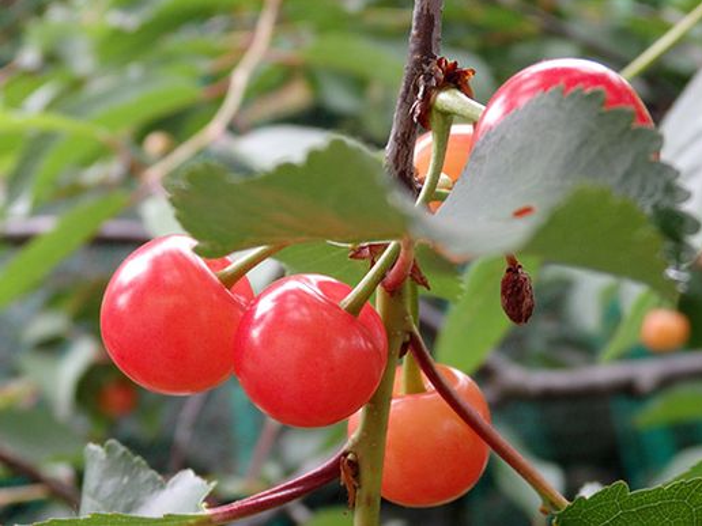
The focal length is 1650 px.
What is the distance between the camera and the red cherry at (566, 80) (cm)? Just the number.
20.3
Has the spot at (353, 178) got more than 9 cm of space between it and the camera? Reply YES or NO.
YES
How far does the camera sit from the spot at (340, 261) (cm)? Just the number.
23.0
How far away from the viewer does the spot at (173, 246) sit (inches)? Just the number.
8.3
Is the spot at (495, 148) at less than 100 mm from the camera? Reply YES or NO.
NO
